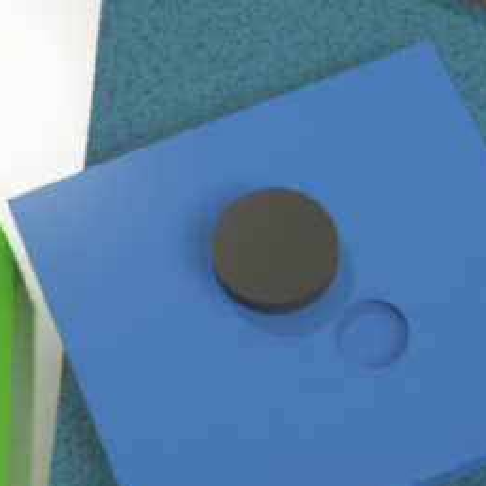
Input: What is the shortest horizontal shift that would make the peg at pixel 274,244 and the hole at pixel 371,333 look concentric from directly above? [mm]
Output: 45
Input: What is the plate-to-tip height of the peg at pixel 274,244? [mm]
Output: 10
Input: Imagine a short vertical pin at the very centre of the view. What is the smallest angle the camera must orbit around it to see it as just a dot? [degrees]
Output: 26
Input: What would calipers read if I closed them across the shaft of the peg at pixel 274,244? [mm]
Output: 45
